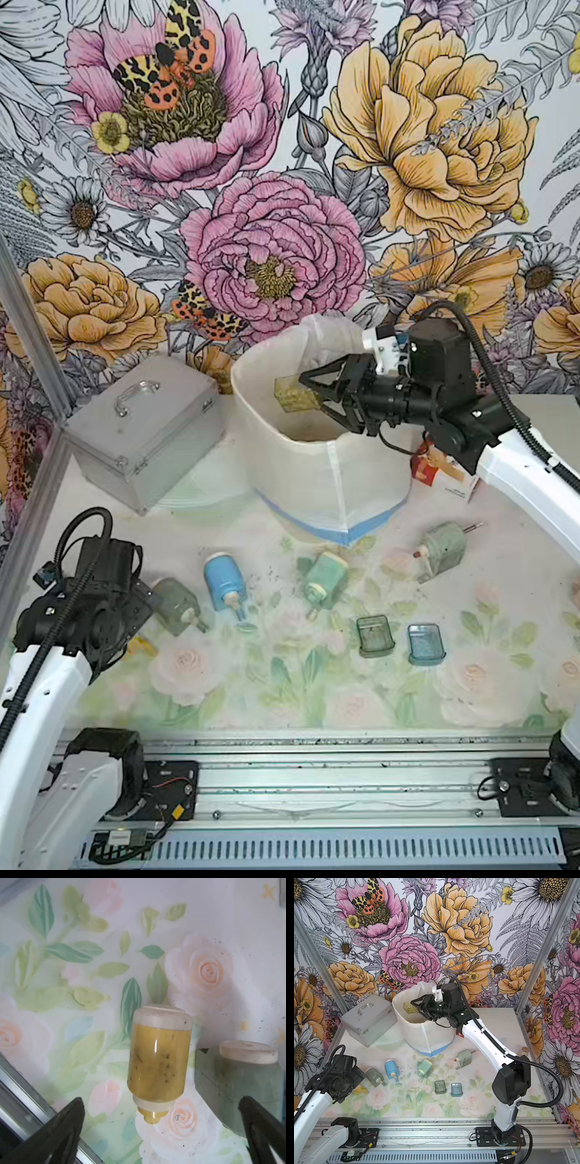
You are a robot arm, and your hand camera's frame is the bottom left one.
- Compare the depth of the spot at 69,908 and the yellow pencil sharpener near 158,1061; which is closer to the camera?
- the yellow pencil sharpener near 158,1061
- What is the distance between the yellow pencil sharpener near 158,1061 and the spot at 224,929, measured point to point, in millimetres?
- about 188 millimetres
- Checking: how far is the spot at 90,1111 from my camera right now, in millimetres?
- about 202 millimetres
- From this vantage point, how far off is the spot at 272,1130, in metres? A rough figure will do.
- about 0.06 metres
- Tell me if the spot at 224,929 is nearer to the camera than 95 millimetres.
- no
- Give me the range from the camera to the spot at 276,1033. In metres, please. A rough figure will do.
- about 0.21 metres
